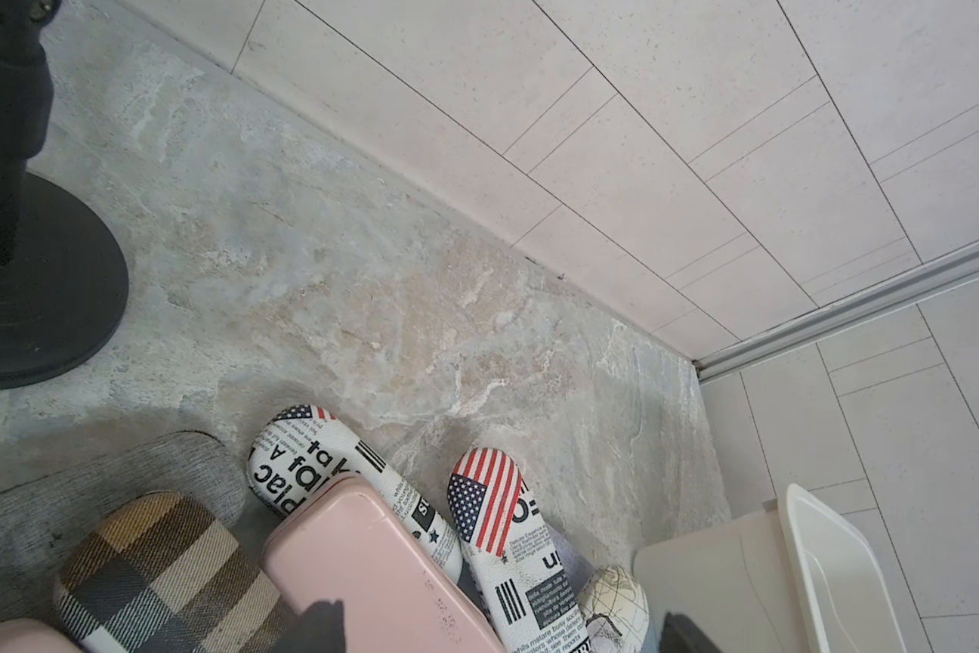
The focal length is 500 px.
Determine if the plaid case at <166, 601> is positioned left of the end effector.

Yep.

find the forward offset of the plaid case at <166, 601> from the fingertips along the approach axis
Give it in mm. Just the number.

76

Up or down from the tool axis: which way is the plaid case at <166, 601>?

down

